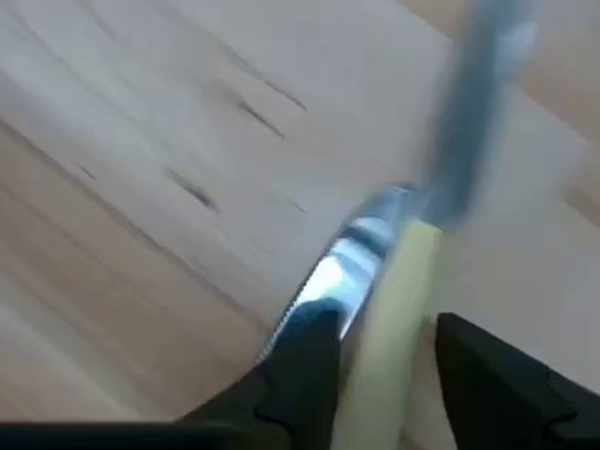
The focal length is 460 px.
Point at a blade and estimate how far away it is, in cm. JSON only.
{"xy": [498, 39], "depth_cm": 12.0}
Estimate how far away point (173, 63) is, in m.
0.109
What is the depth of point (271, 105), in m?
0.110
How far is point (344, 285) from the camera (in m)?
0.101
